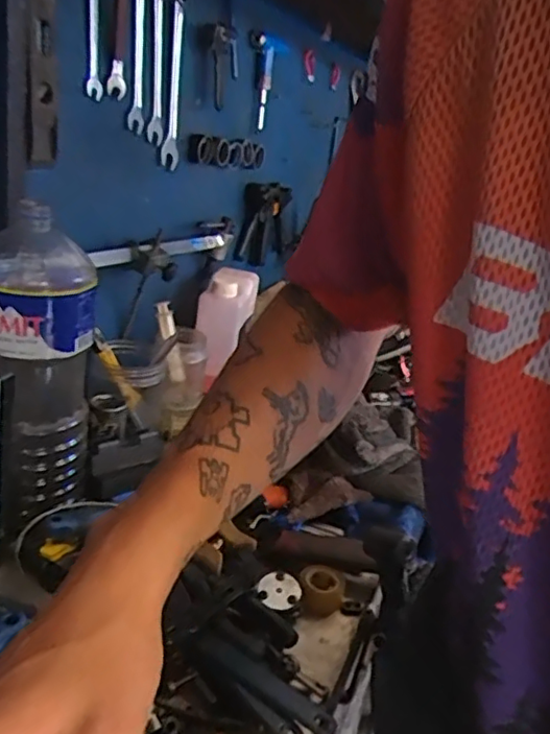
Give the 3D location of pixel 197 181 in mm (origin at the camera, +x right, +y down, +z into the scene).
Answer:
(-114, -275, 918)

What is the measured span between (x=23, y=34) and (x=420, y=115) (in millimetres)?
450

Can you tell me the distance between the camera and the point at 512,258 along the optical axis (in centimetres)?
24.6

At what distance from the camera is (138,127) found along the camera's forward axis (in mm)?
758

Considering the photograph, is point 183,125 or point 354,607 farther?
point 183,125

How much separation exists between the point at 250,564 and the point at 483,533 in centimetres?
32.9

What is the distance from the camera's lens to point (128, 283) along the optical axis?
2.536 feet

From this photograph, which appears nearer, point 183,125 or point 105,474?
point 105,474

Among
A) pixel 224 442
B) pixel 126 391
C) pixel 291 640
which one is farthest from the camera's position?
pixel 126 391

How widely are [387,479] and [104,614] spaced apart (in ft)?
1.592

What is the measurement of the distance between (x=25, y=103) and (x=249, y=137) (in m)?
0.499

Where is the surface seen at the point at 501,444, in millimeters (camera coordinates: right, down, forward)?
(94, 32, 257)

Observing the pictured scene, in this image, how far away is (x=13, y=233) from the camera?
0.539 meters

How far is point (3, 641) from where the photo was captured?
1.467 ft

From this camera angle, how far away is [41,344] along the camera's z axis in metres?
0.516

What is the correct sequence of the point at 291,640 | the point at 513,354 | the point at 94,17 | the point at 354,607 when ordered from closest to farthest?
1. the point at 513,354
2. the point at 291,640
3. the point at 354,607
4. the point at 94,17

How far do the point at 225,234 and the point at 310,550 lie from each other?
1.775ft

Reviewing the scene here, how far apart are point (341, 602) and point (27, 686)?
1.197 ft

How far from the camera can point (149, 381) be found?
0.765 meters

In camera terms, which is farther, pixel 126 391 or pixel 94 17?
pixel 126 391

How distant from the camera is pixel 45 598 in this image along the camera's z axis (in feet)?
1.730

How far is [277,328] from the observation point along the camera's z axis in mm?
397

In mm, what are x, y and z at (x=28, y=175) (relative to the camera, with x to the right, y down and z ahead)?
(-238, -184, 599)
